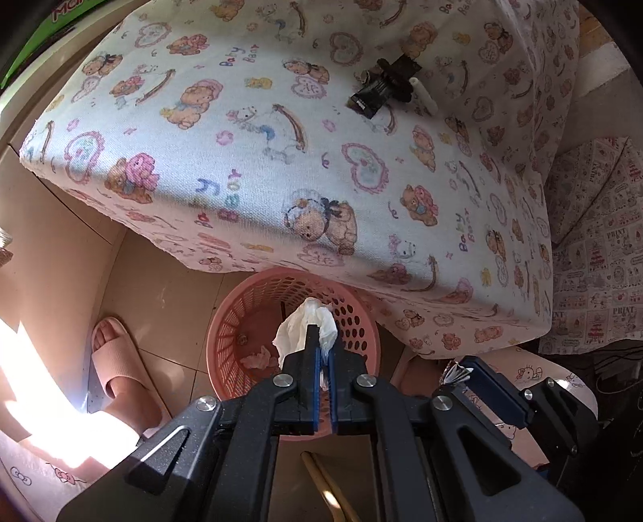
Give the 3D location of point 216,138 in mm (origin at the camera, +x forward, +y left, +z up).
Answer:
(105, 53, 66)

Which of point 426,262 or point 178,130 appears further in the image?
point 426,262

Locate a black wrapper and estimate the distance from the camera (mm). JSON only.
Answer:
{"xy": [374, 96], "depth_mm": 149}

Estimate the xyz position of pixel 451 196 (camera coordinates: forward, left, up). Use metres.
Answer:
(0.165, -0.100, 0.055)

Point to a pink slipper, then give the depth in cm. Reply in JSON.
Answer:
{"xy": [117, 361], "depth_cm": 31.7}

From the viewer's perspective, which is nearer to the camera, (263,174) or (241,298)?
(263,174)

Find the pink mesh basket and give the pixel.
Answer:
(237, 321)

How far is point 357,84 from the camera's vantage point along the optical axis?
15.9cm

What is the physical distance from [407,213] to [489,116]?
0.210 meters

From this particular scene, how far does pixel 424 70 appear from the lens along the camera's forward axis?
0.164 metres

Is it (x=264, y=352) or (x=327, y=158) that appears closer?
(x=327, y=158)

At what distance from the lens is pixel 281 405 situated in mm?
71

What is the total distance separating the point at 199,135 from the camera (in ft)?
0.335

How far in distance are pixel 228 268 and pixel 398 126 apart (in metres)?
0.336

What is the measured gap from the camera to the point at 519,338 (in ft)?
0.819

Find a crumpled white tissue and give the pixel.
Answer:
(300,327)

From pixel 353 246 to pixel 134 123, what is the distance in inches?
5.50

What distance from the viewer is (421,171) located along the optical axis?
157 mm

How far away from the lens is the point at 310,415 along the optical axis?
67 mm

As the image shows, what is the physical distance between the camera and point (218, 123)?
0.353 ft

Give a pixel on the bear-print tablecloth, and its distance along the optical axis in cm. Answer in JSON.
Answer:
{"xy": [249, 160], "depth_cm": 10.9}

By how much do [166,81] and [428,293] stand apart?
0.726 ft
